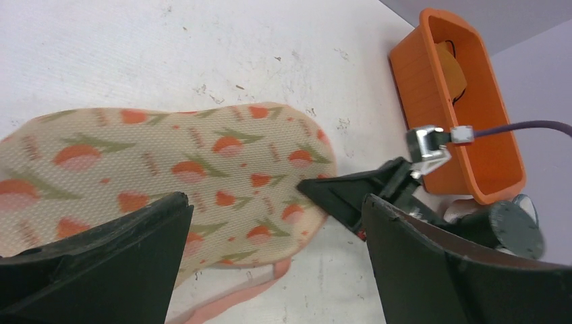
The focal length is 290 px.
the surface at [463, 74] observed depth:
66 centimeters.
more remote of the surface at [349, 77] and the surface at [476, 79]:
The surface at [476, 79].
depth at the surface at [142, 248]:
10 centimeters.
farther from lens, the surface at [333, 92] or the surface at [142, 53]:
The surface at [333, 92].
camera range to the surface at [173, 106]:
33 centimeters.
